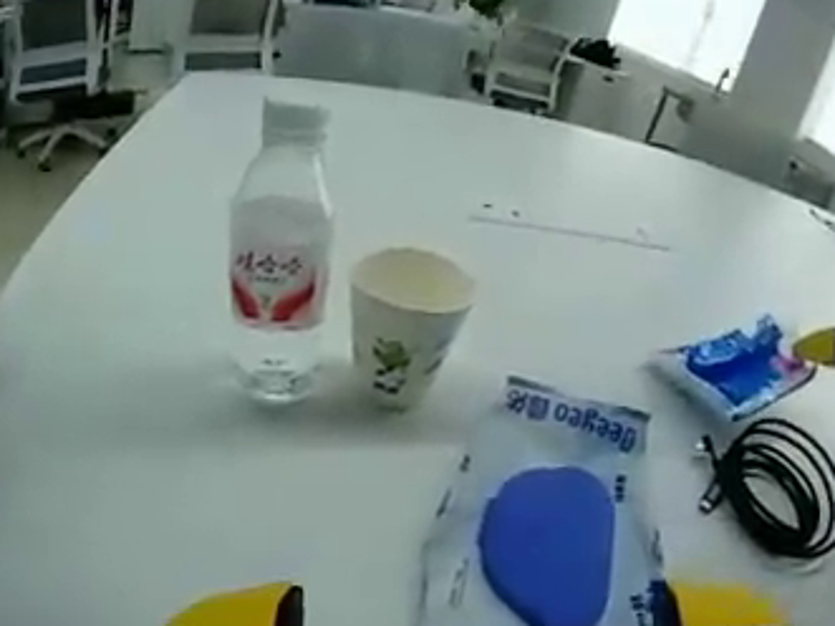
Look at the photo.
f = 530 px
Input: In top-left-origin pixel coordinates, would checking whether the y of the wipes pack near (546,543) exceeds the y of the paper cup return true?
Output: Yes.
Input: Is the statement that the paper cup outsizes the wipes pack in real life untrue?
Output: Yes.
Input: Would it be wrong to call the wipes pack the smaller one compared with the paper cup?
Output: Yes.
